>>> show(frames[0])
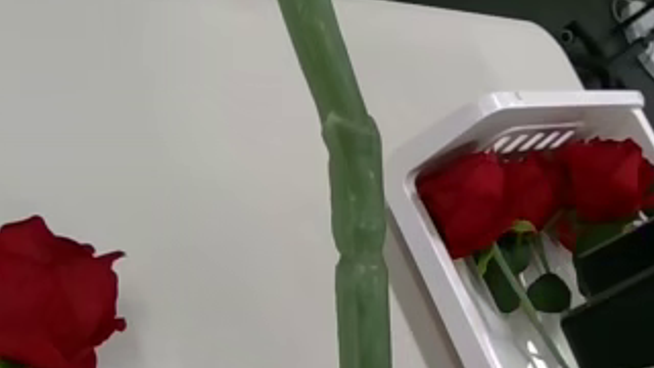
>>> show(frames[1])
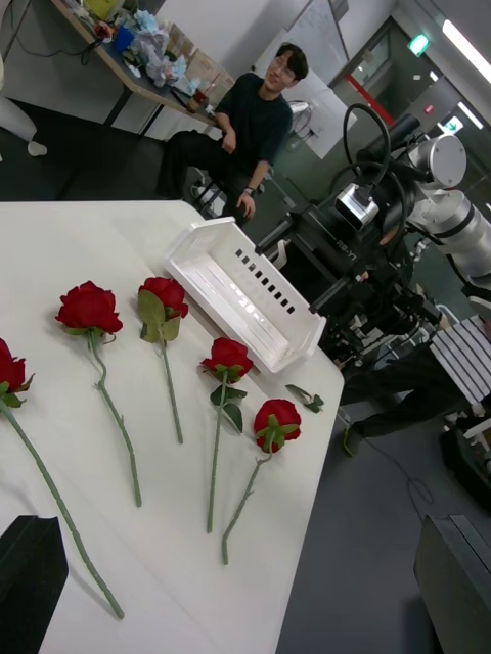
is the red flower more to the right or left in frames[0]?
Left

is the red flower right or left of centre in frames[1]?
Left

